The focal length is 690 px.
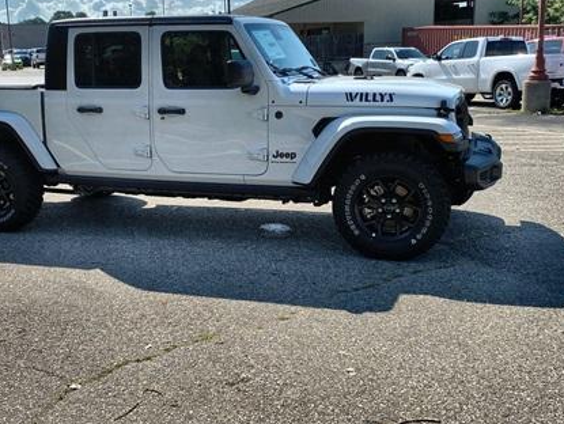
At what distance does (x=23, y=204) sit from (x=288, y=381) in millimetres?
3779

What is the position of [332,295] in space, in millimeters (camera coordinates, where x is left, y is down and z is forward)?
(-342, 573, 4758)

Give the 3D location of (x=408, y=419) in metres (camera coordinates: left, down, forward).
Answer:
(-0.58, 0.95, 3.21)

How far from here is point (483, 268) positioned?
5332 mm

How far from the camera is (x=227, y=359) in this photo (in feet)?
12.5

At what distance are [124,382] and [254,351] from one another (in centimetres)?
77

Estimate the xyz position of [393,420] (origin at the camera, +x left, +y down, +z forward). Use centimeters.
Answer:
(-51, 95, 320)

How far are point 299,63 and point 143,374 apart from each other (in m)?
3.49

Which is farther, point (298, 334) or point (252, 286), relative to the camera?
point (252, 286)

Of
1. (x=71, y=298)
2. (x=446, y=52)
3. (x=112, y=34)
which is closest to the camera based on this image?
(x=71, y=298)

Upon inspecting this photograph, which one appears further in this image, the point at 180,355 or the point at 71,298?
the point at 71,298

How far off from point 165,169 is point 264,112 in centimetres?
105

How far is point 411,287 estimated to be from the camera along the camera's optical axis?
16.1 feet

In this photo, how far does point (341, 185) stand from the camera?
5438 mm

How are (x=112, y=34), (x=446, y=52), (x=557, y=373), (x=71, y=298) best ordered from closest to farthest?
(x=557, y=373), (x=71, y=298), (x=112, y=34), (x=446, y=52)

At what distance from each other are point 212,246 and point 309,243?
2.76 feet

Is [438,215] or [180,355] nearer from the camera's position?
[180,355]

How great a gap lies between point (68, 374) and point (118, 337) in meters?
0.51

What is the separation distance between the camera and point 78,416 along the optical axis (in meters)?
3.20

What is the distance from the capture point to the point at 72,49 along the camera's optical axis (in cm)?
597

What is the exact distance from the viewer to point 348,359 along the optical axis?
380 cm

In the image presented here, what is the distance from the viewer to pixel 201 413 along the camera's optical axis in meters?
3.24

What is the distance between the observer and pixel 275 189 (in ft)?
18.5
